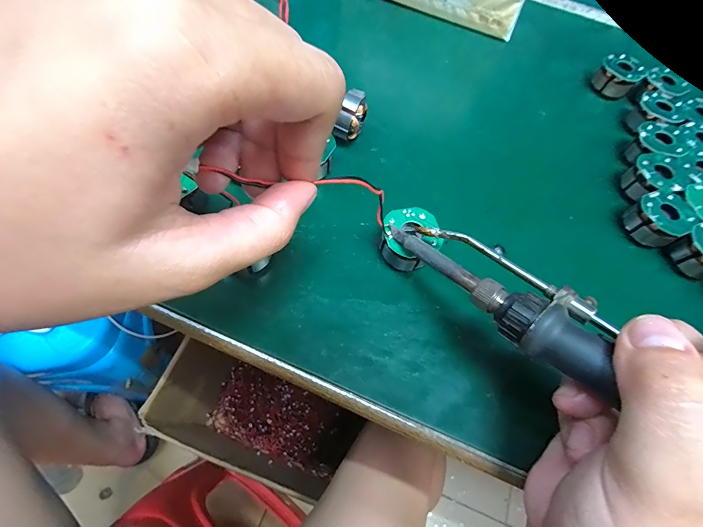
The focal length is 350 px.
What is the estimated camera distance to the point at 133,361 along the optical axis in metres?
0.544

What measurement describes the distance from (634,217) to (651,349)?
0.158 meters

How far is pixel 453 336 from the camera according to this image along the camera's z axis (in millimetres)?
183

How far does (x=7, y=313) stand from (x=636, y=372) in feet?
0.491

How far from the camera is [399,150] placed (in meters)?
0.240

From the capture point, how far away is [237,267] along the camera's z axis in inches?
3.88

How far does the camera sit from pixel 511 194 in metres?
0.232

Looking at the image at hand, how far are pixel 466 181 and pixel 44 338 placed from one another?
0.567m

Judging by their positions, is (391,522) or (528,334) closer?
(528,334)

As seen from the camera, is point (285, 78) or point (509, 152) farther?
point (509, 152)

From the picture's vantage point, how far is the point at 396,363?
173 mm

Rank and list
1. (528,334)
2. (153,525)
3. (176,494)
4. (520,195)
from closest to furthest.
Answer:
(528,334) < (520,195) < (153,525) < (176,494)

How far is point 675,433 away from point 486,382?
8.7 cm

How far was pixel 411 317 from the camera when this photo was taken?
7.31 inches

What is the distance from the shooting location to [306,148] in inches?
3.93

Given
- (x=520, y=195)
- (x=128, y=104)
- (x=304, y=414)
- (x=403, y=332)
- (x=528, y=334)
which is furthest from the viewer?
(x=304, y=414)

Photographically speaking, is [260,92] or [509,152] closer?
[260,92]

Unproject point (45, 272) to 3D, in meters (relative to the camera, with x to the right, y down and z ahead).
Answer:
(-0.055, 0.002, 0.064)

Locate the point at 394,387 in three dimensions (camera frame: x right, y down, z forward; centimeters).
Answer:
(2.0, 5.9, 16.7)

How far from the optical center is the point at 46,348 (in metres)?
0.474

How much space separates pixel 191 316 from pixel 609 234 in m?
0.250

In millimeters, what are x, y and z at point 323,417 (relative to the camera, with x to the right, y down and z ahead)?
(-61, 339, 779)

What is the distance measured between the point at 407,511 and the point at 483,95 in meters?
0.396
